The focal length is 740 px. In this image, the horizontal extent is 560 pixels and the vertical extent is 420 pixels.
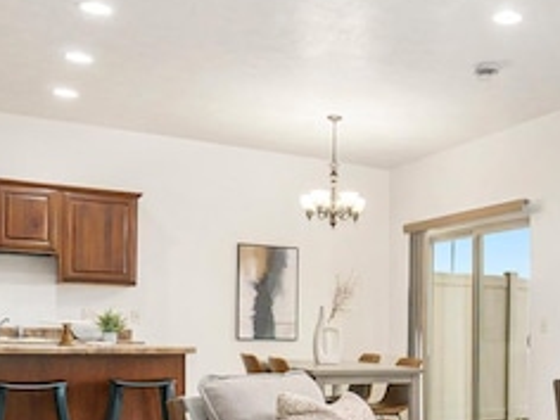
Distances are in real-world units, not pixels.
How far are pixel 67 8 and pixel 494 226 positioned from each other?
3720mm

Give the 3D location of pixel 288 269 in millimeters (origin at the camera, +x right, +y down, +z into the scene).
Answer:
(115, 606, 7649)

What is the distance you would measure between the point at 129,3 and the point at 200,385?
2387 mm

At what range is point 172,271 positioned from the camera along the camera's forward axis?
23.9ft

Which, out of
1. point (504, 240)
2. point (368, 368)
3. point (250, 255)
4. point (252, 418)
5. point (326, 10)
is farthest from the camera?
point (250, 255)

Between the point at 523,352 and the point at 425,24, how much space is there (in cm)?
313

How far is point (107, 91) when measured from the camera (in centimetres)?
615

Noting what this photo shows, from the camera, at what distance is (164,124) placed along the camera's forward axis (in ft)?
23.1

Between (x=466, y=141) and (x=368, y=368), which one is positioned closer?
(x=368, y=368)

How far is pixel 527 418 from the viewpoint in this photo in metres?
5.67

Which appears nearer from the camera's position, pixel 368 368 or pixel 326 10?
pixel 326 10

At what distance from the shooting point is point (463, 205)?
22.3 feet

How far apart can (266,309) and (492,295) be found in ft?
7.41

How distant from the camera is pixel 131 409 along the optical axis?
4.94m

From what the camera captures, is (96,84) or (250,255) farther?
(250,255)

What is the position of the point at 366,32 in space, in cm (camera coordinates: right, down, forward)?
(53, -102, 450)

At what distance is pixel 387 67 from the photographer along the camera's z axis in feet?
16.6

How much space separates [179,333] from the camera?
7.24 meters

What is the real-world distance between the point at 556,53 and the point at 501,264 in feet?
7.95

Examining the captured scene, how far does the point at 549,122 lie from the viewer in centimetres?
575

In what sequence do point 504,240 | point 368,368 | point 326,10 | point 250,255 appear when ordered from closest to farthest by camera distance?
point 326,10 → point 368,368 → point 504,240 → point 250,255

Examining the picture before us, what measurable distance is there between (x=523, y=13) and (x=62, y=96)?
3724 millimetres

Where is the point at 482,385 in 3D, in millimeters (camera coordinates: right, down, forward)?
(1862, 1618, 6570)
